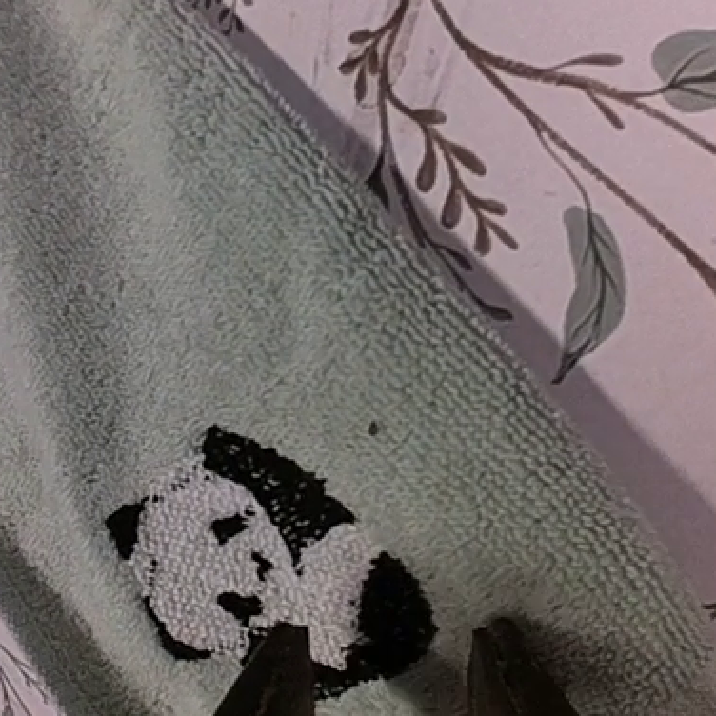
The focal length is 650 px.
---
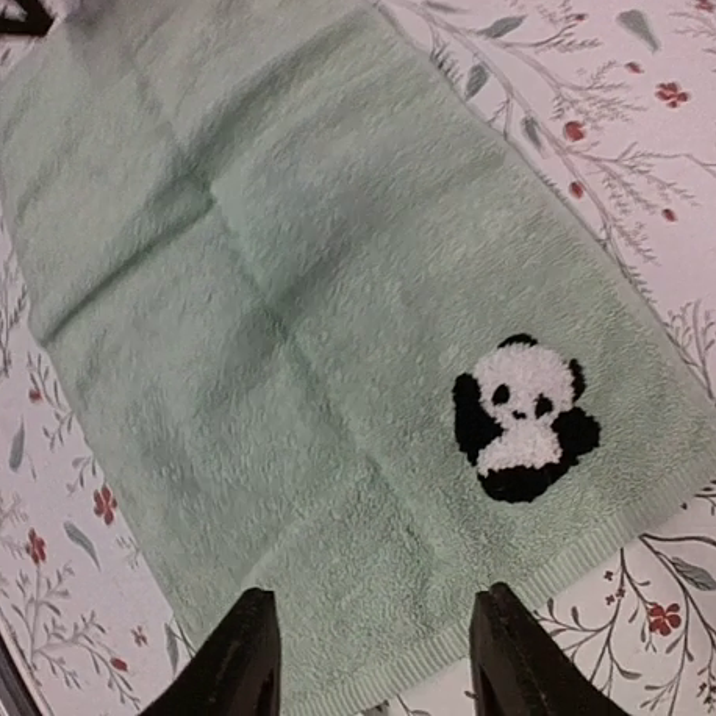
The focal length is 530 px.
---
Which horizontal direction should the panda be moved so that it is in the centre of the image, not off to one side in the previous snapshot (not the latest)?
Right.
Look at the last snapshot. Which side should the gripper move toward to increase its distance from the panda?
Left.
